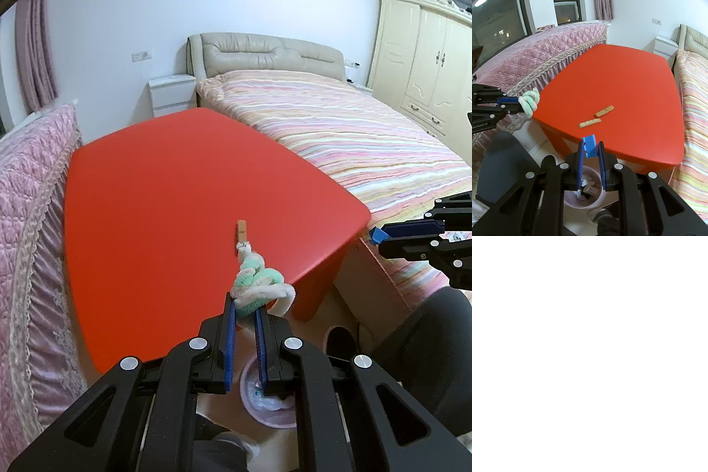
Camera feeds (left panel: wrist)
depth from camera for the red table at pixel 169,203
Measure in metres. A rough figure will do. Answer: 0.38
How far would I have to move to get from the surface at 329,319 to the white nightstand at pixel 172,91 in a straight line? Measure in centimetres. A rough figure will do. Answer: 175
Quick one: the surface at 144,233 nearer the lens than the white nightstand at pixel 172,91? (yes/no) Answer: yes
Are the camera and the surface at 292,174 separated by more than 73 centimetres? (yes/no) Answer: no
